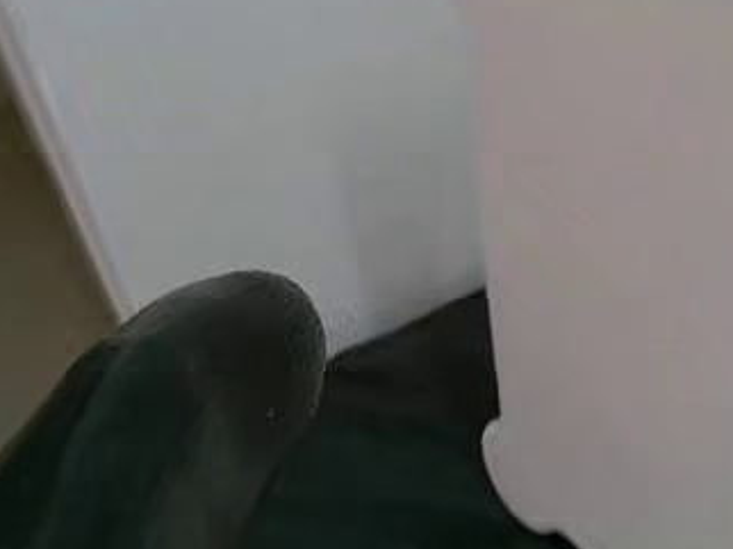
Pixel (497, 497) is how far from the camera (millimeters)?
452 millimeters, roughly.
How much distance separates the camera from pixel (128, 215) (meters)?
The depth is 0.486 meters.
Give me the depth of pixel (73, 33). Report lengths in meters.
About 0.446 meters from the camera.
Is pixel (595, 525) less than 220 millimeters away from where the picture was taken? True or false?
False
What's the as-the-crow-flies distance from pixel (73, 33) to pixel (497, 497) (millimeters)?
Around 296 millimeters, point to point.
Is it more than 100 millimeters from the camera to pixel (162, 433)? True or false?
False
